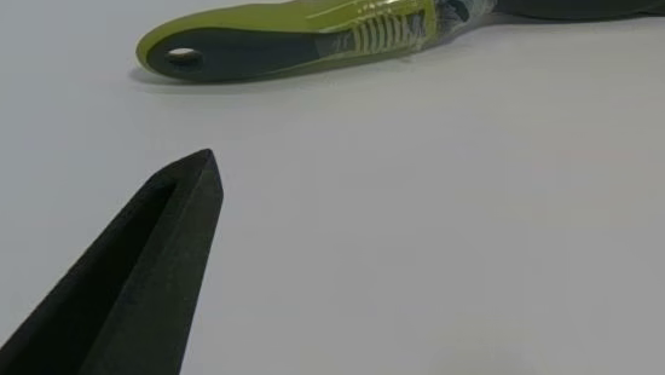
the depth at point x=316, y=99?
312 mm.
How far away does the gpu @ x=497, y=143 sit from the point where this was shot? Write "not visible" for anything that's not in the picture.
not visible
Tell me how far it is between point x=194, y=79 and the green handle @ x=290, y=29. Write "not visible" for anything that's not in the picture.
43 mm.
